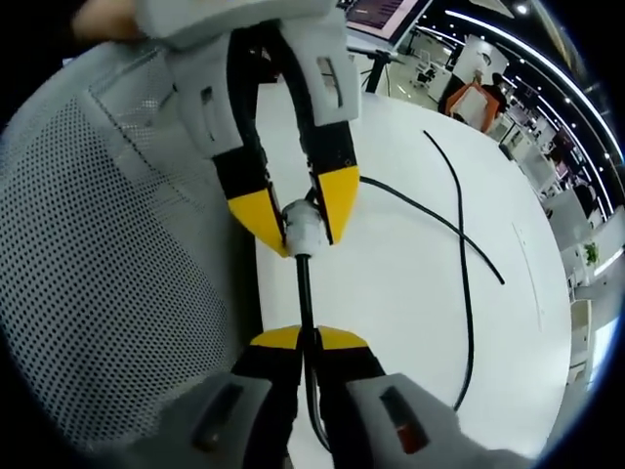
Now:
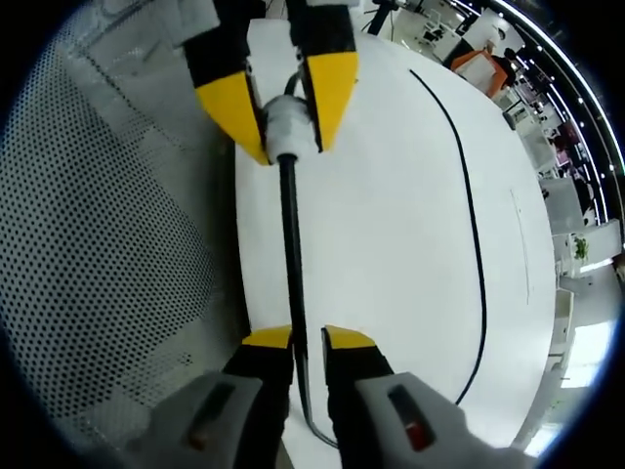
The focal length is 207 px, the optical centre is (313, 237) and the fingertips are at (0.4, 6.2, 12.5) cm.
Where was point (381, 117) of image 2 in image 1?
[386, 180]
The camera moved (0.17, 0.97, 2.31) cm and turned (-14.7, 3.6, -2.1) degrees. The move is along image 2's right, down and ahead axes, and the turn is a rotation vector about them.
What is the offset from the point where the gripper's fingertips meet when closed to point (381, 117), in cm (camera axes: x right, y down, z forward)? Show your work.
In image 1: (386, 180)
Lens distortion: too large to triangulate
Depth: about 23.1 cm
Right of the camera: about 9.1 cm
Down from the camera: about -15.9 cm
Offset = (right, down, depth) - fingertips = (9.1, -15.9, 23.1) - (0.4, 6.2, 12.5) = (8.7, -22.1, 10.6) cm
Between the fingers? no
